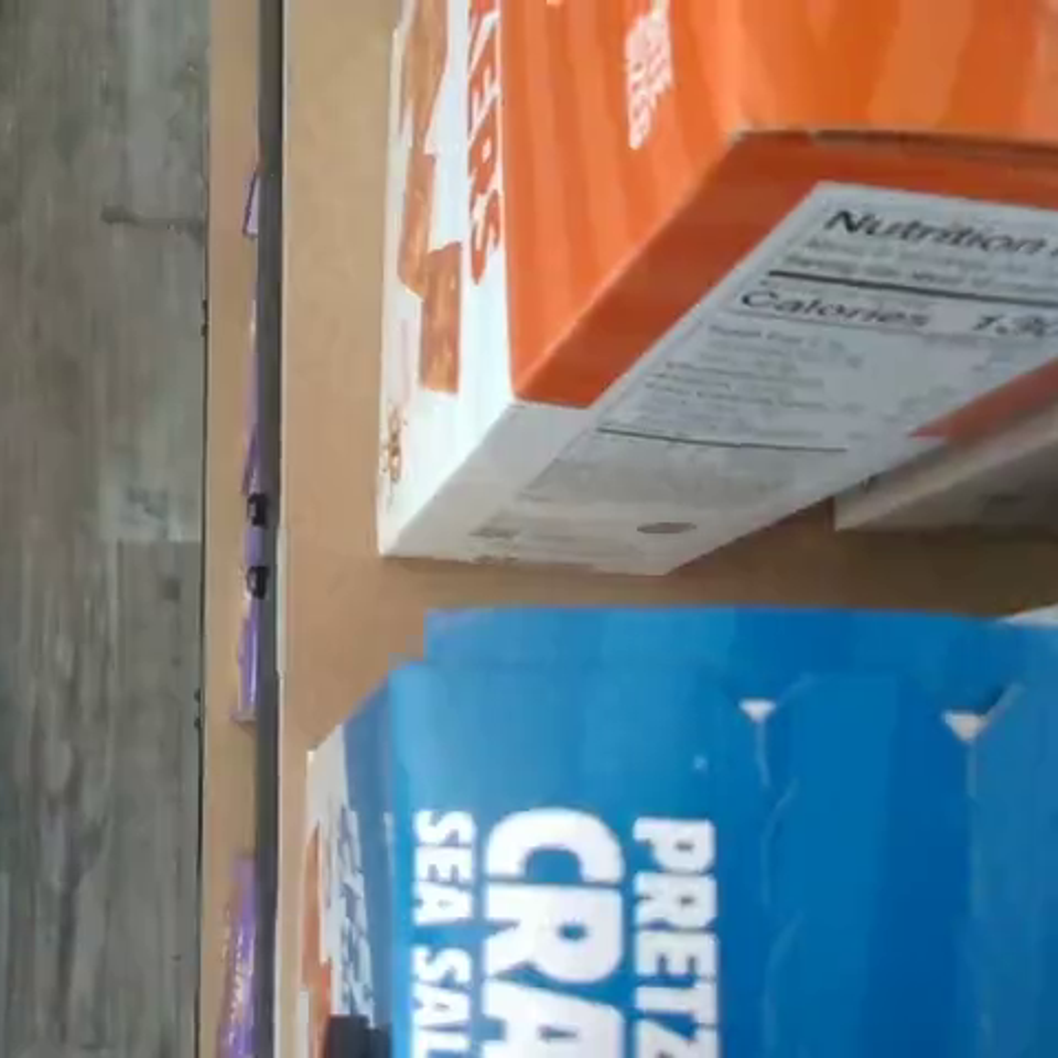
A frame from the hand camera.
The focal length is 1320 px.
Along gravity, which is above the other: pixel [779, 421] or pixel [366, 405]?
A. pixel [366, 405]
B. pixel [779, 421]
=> B.
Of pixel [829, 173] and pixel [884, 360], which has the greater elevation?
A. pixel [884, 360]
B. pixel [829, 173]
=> B.
